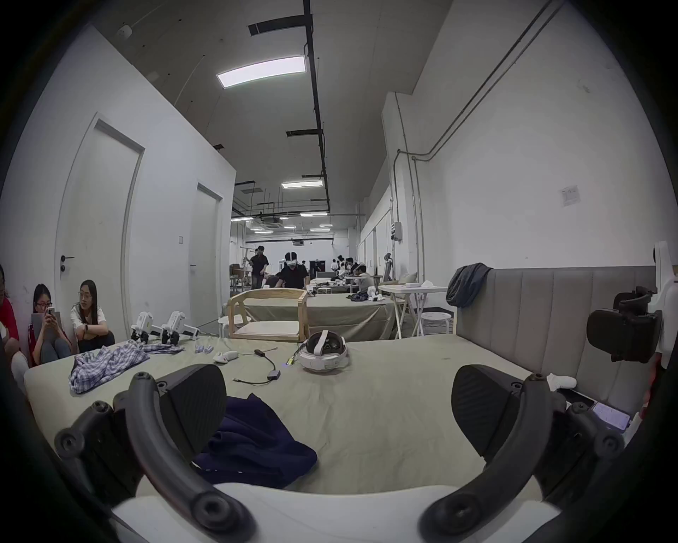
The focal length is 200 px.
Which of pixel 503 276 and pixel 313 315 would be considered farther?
pixel 313 315

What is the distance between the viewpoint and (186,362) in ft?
2.134

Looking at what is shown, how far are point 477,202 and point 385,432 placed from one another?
3.060 metres

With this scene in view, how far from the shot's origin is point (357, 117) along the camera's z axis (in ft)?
15.219

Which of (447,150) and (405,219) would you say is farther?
(405,219)

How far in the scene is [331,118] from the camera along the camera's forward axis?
15.167ft

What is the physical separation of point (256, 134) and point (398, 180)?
443.1 cm

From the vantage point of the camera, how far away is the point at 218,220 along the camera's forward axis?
3320mm

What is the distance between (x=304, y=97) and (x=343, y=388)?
221.36 inches

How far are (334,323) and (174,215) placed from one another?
2.547m

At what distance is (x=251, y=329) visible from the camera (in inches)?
53.30

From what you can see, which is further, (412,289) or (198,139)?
(198,139)

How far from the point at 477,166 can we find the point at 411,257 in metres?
2.089

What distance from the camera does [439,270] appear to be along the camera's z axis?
3.640m

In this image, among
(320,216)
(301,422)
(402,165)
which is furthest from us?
(320,216)

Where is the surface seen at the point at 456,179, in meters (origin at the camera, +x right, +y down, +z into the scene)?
(1.972, -1.558, 2.788)

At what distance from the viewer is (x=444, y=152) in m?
2.973

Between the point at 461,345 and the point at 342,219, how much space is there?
7.141 meters

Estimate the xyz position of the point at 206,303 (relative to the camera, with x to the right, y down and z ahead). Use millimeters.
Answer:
(-2311, 543, 2985)

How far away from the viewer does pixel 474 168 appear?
7.358 ft

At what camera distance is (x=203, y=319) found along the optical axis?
2.847 metres

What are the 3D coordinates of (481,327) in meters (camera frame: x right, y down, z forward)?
(0.698, 0.271, 0.805)

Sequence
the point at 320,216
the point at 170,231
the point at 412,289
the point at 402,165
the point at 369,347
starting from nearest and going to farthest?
the point at 369,347 → the point at 412,289 → the point at 170,231 → the point at 402,165 → the point at 320,216
